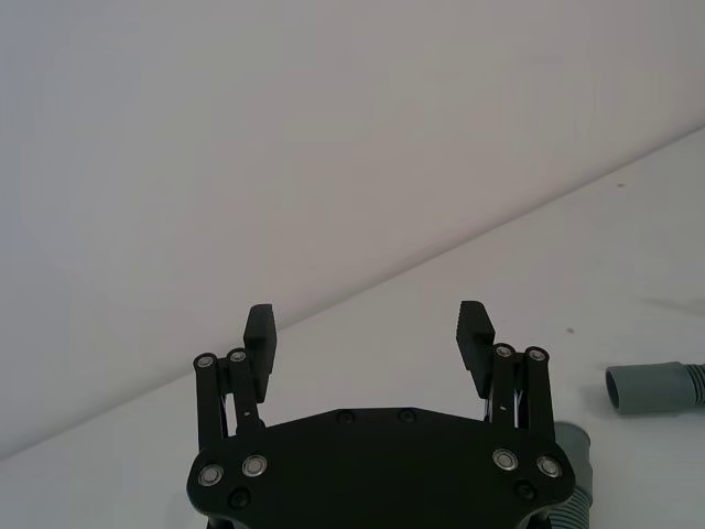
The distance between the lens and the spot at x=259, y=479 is 8.3 cm.
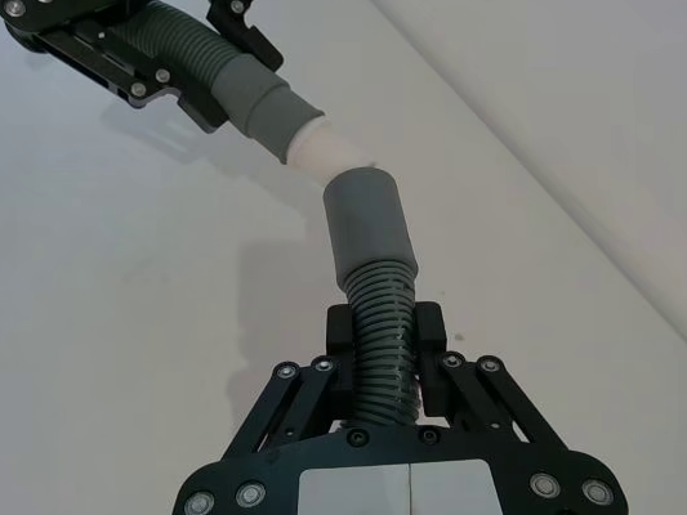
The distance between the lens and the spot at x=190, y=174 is 27.9 cm.
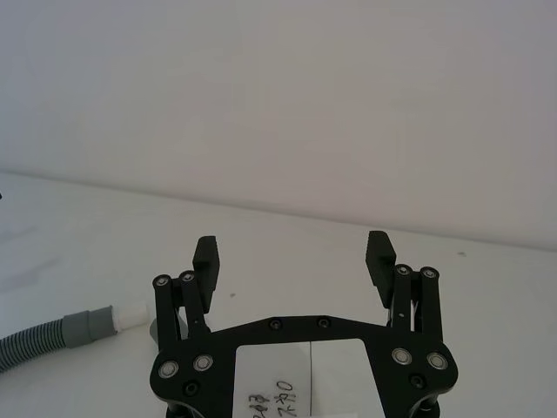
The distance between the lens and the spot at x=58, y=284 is 32.6 cm.
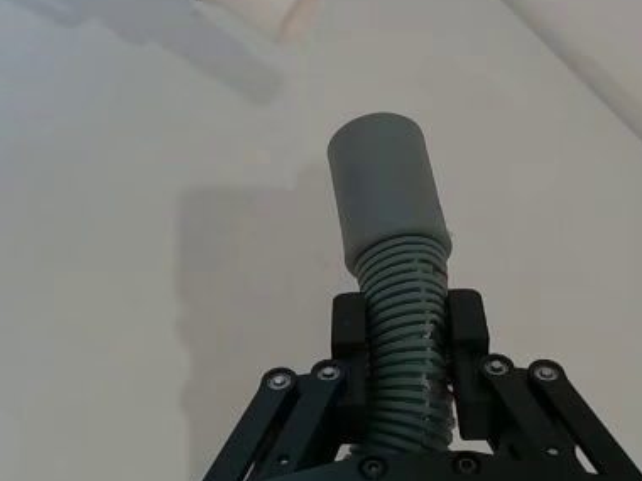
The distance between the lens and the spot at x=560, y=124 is 31.5 cm.
